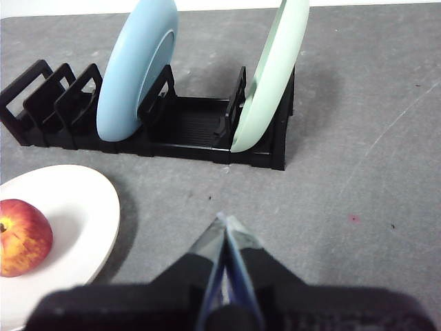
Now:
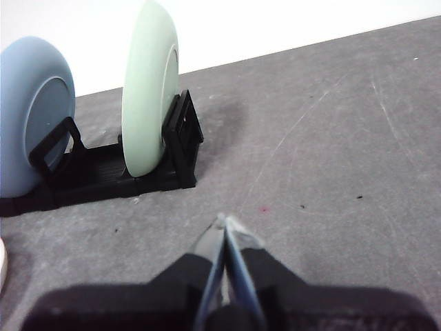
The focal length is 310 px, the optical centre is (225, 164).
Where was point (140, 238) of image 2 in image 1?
[233, 213]
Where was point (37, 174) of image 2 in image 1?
[139, 123]
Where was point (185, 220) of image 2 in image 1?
[274, 206]
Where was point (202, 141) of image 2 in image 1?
[292, 114]
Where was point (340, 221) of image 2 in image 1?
[428, 253]
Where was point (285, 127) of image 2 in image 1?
[384, 121]
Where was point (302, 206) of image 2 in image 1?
[393, 226]
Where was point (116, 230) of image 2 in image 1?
[210, 198]
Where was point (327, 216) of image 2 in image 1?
[416, 244]
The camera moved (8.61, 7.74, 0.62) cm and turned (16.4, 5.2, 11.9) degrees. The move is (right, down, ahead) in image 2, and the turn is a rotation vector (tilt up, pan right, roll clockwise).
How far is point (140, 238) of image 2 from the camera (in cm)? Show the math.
Match in image 1: (233, 213)
Lens distortion: small
With the camera's turn undone = (233, 213) rotated by (-16.4, -5.2, -11.9) degrees = (225, 310)
Parallax in x = 225 - 140 = 85 px
Pixels from centre = 225 - 225 = 0 px
Depth = (focal length × move right - pixels from centre × move ahead) / parallax = (310 × 8.61 - 0 × 0.62) / 85 = (2669.1 - 0) / 85 = 2669.1 / 85 = 31.4 cm
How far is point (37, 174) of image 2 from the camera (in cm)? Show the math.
Match in image 1: (139, 123)
Lens distortion: small
With the camera's turn undone = (139, 123) rotated by (-16.4, -5.2, -11.9) degrees = (109, 234)
Parallax in x = 109 - 37 = 72 px
Pixels from centre = 109 - 225 = -116 px
Depth = (focal length × move right - pixels from centre × move ahead) / parallax = (310 × 8.61 - (-116) × 0.62) / 72 = (2669.1 - (-71.92)) / 72 = 2741.02 / 72 = 38.1 cm
